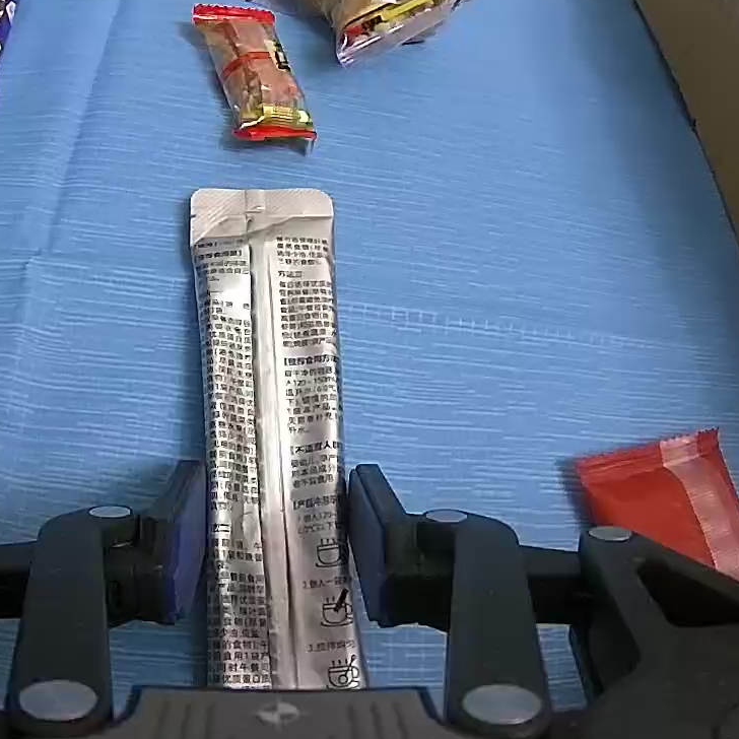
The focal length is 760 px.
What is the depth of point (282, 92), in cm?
23.8
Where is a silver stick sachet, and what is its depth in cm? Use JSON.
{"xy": [268, 353], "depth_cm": 17.5}
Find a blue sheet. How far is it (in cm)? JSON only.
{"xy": [509, 230], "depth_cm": 24.4}
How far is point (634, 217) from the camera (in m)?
0.264
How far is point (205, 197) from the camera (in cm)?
21.2
